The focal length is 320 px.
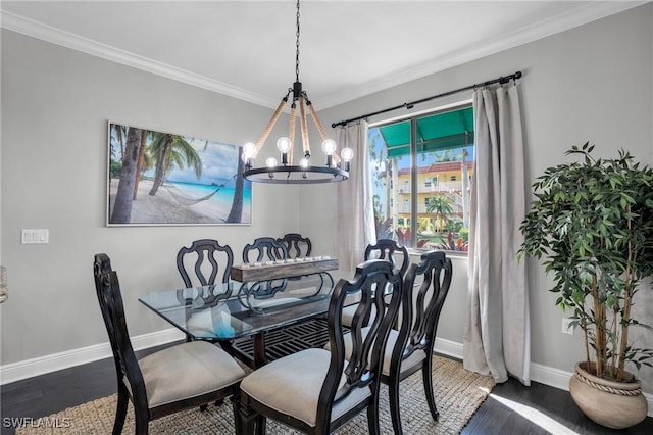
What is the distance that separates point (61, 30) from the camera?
2609mm

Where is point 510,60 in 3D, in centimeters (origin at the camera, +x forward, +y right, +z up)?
(271, 154, 131)

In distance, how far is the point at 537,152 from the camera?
2568 millimetres

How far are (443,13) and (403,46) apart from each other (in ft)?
1.60

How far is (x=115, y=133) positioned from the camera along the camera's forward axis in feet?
9.70

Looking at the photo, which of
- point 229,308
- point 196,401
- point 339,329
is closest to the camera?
point 339,329

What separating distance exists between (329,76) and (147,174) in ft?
6.87

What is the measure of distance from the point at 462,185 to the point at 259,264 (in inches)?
84.8

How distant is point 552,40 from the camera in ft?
8.23

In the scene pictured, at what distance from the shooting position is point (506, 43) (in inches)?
106

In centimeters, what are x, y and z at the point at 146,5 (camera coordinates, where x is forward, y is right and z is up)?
(231, -128, 151)

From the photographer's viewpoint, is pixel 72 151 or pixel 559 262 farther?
pixel 72 151

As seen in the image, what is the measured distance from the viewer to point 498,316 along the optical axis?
105 inches

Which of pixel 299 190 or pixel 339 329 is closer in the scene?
pixel 339 329

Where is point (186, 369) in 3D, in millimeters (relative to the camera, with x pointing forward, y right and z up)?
(1618, -701, -757)

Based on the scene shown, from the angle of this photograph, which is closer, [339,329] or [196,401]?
[339,329]

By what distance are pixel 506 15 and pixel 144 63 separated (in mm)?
3161

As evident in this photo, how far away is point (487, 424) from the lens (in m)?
2.03

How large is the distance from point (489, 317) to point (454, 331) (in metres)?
0.51

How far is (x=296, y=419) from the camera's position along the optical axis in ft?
4.53

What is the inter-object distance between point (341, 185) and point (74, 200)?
8.49ft

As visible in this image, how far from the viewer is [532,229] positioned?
2.16m

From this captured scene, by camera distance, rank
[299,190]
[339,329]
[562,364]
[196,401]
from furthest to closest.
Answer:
[299,190] → [562,364] → [196,401] → [339,329]
